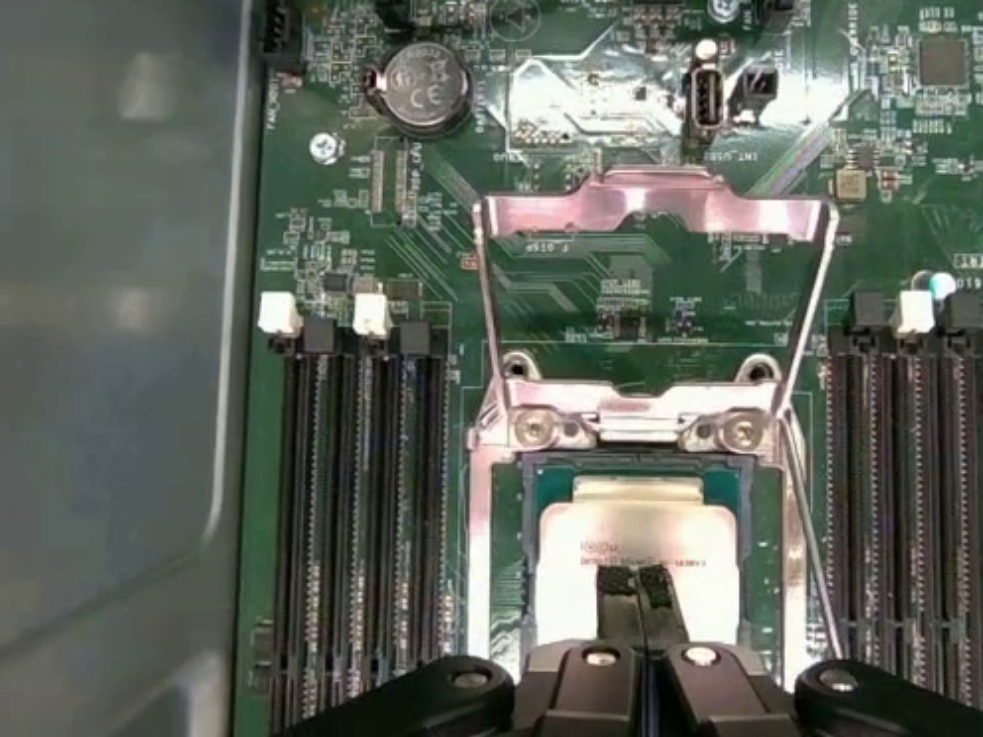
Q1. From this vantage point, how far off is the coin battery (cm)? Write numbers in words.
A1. eighteen centimetres

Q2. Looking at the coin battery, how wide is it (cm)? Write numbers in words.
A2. two centimetres

